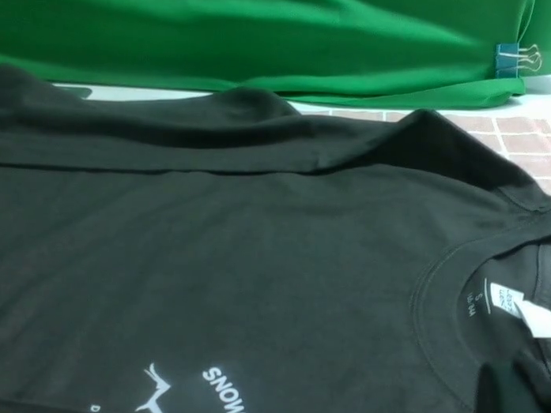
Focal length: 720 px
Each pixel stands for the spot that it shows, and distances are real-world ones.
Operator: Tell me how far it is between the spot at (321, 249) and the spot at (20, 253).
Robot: 7.1 inches
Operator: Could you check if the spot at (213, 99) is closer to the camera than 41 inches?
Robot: Yes
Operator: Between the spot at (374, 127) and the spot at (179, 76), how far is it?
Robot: 9.4 inches
